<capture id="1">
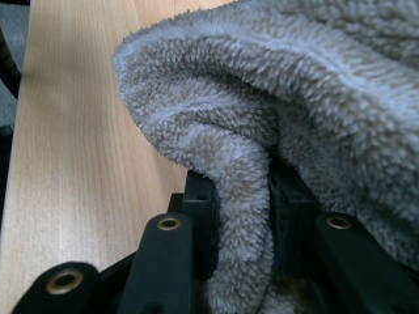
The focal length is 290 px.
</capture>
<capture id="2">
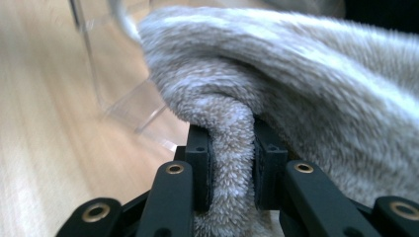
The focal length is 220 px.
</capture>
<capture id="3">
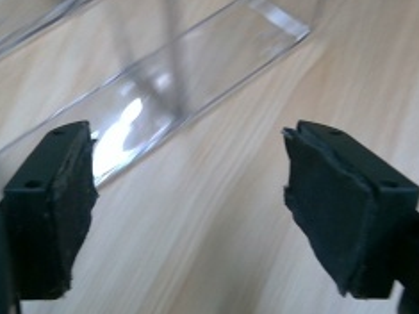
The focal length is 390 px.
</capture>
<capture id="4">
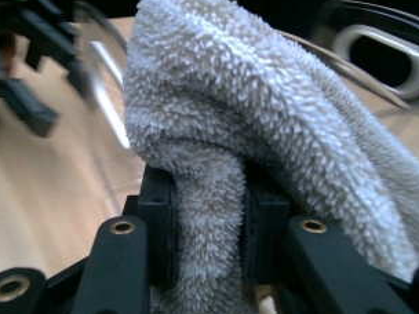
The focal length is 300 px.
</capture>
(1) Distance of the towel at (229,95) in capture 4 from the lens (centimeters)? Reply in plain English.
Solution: Seen from the camera, the towel at (229,95) in capture 4 lies at a depth of 7.2 cm.
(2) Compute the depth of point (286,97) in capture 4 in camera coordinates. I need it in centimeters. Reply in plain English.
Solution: Point (286,97) in capture 4 is at a depth of 7.0 cm.
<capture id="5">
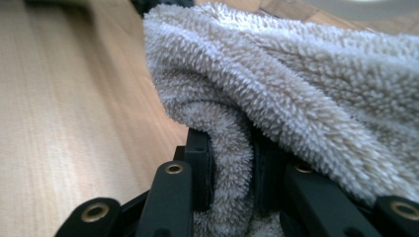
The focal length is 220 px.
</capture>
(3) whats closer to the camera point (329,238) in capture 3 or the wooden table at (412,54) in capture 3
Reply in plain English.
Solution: For point (329,238) in capture 3 versus the wooden table at (412,54) in capture 3, closer to the camera is point (329,238) in capture 3.
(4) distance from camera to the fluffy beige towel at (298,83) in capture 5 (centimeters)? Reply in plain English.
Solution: Looking through the camera, the fluffy beige towel at (298,83) in capture 5 is about 6.6 cm away.
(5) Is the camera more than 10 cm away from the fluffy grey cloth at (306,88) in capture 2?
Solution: No
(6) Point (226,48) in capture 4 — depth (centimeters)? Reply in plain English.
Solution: Point (226,48) in capture 4 appears at a camera distance of 7.1 cm.
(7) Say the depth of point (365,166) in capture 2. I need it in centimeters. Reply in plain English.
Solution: Seen from the camera, point (365,166) in capture 2 lies at a depth of 7.7 cm.
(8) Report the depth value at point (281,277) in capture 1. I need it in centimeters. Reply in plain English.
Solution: Point (281,277) in capture 1 is at a depth of 7.9 cm.
